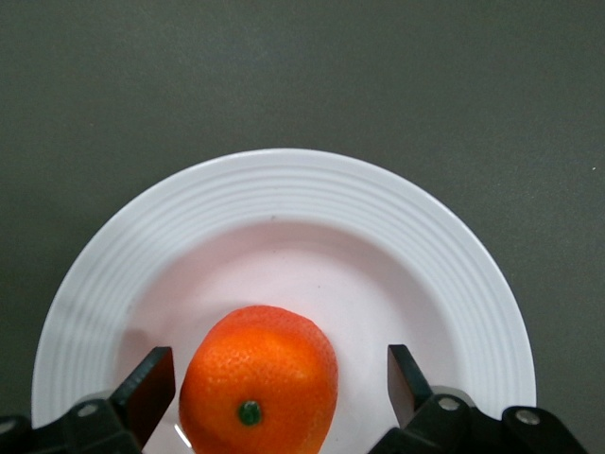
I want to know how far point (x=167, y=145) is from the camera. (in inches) 7.7 in
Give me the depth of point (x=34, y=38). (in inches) 7.6 in
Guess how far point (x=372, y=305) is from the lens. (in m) 0.182 m
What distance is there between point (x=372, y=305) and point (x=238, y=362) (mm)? 77 mm
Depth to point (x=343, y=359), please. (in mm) 186 mm
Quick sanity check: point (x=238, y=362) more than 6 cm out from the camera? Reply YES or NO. YES
